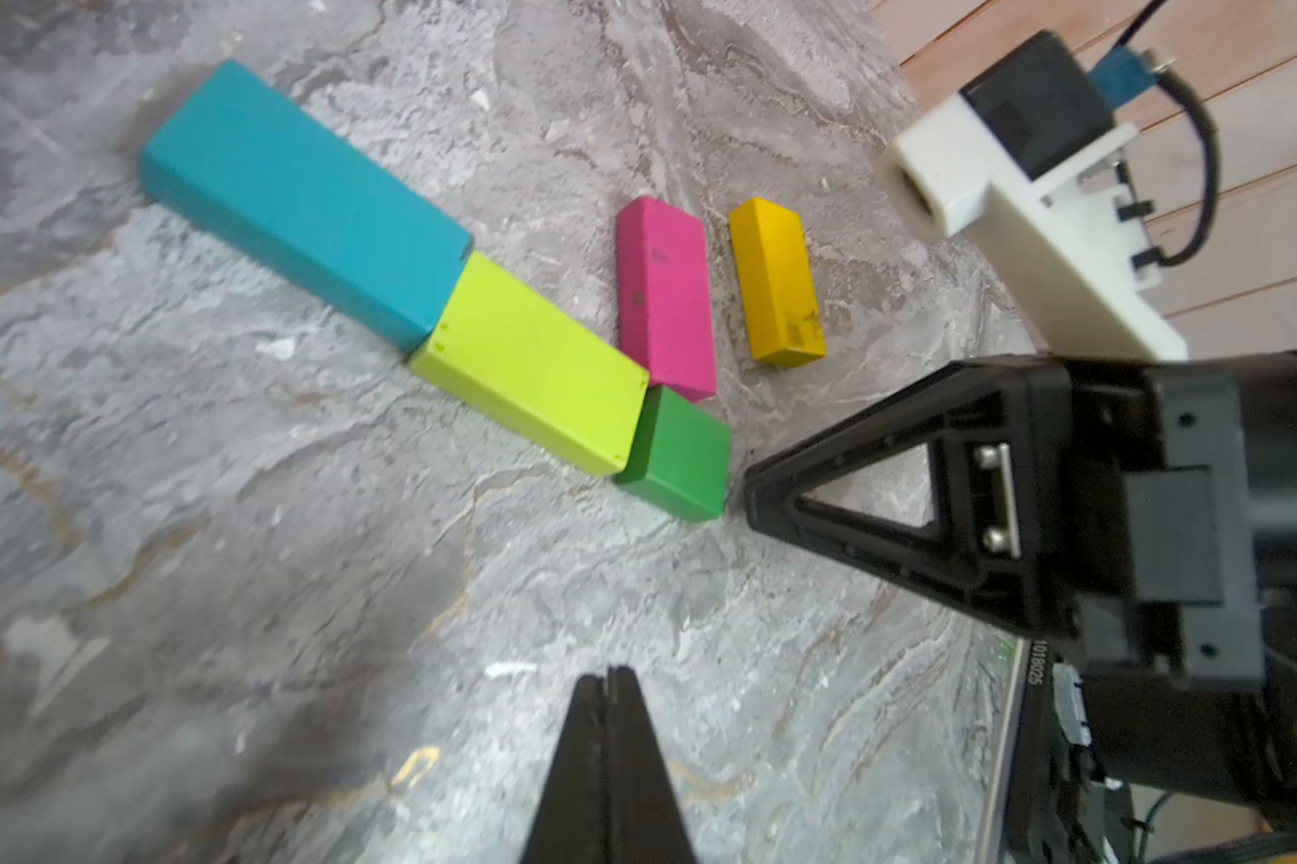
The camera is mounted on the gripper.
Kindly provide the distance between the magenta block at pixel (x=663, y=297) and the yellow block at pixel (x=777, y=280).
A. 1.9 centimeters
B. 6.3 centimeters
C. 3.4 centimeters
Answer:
B.
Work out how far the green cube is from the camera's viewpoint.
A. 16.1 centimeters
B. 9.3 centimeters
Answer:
A.
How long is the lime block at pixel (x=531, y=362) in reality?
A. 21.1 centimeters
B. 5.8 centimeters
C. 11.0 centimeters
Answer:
B.
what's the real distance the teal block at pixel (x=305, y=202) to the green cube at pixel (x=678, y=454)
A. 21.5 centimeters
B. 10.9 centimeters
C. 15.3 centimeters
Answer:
B.
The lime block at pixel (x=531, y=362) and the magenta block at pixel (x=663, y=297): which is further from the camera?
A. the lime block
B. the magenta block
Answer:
B.
